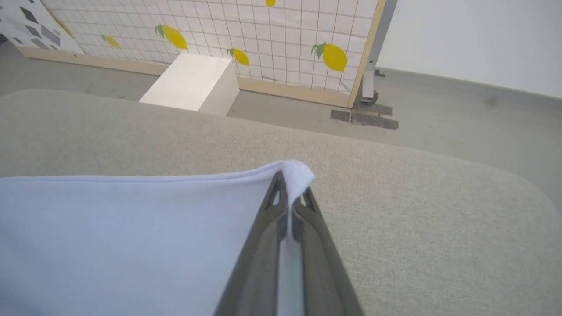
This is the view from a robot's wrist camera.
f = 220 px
Work out how far the white block seen at x=189, y=83 is from the camera's viewpoint. In m, please. Return JSON.
Answer: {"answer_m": 0.746}
In this image, which is closer: the lemon-printed grid screen seen at x=286, y=35 or the spot at pixel x=128, y=160? Return JSON.
Answer: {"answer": "spot at pixel x=128, y=160"}
The spot at pixel x=194, y=138 is how far from the camera (m)? Return JSON.
Answer: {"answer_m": 0.339}
Is the gap between the camera and the spot at pixel x=100, y=59 smaller than 0.7 m? Return JSON.
Answer: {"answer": false}
